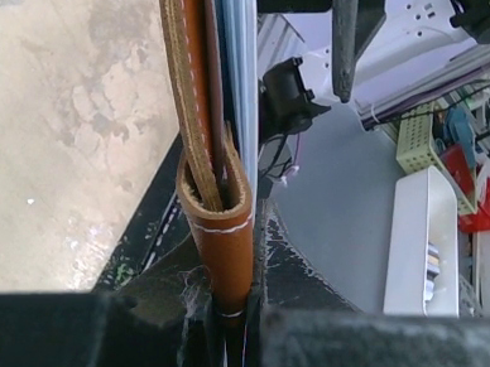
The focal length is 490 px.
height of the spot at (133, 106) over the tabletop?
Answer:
Its height is 0.0 cm.
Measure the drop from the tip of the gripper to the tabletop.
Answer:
I'd estimate 36.0 cm.
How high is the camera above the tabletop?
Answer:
It's 46.3 cm up.
